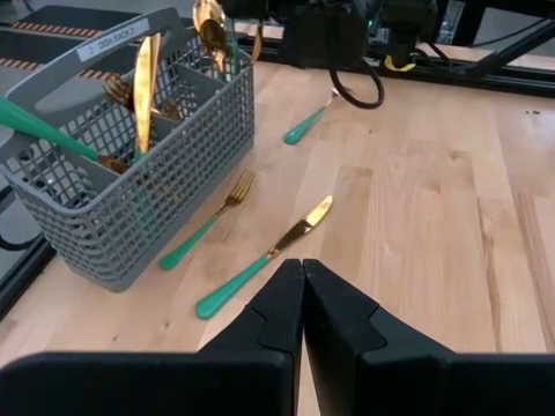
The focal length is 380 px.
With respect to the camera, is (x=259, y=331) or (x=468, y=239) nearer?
(x=259, y=331)

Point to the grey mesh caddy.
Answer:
(130, 184)

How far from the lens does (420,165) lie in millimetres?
549

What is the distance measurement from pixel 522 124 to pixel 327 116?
322 millimetres

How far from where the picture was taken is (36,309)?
39.1cm

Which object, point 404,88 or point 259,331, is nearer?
point 259,331

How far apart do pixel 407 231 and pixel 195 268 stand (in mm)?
259

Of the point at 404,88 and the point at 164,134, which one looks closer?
the point at 164,134

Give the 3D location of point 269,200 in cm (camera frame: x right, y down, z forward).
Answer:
(-1.0, -1.0, 49.7)

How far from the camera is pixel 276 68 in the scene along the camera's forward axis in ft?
2.44

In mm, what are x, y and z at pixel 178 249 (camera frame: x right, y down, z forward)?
(-117, 49, 440)

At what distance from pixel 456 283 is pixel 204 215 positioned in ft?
1.01

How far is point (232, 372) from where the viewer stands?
34 millimetres

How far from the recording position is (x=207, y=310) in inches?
15.12

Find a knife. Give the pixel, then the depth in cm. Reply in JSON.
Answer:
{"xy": [263, 257], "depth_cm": 43.2}

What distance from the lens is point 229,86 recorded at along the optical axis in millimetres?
449

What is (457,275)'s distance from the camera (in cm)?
42.0

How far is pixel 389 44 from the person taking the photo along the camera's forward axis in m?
0.70

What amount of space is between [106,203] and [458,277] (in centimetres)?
37.2

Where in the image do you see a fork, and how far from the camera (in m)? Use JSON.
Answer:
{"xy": [197, 237], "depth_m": 0.452}
